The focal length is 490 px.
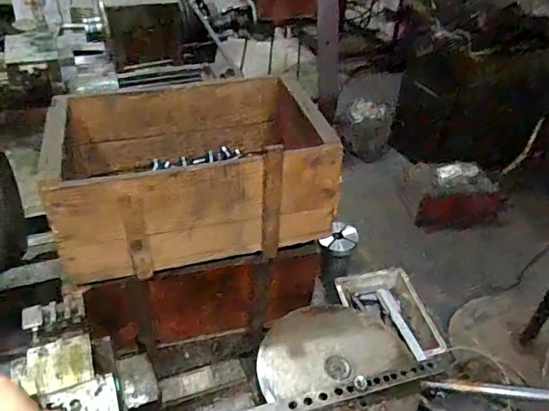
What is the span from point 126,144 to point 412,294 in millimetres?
535

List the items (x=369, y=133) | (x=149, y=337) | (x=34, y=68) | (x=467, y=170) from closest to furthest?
(x=149, y=337)
(x=34, y=68)
(x=467, y=170)
(x=369, y=133)

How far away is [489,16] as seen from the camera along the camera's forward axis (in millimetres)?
2283

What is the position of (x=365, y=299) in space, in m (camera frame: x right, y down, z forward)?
(0.155, 0.160, 0.832)

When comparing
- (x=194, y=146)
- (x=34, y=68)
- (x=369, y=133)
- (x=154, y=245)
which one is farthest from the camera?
(x=369, y=133)

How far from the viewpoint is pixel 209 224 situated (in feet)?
2.077

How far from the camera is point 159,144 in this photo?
79.0 cm

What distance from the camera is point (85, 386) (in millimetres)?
489

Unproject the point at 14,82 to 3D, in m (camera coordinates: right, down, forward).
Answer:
(-0.633, -0.298, 1.181)

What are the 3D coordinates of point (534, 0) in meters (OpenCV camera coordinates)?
(1.062, -0.838, 1.982)

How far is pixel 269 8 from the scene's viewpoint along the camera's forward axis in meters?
2.285

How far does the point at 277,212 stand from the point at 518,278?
1.622 m

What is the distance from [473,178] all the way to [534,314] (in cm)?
68.5

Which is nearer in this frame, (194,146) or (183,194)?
(183,194)

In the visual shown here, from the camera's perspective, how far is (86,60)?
4.410 feet

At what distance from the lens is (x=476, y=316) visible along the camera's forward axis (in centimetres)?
208.0

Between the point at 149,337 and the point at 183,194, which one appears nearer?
the point at 183,194

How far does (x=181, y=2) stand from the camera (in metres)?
1.259

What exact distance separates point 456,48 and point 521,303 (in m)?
1.333

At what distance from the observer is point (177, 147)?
80.1 cm

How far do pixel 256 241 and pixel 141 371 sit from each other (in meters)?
0.218

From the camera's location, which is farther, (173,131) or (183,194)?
(173,131)

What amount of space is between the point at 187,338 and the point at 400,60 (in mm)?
2374
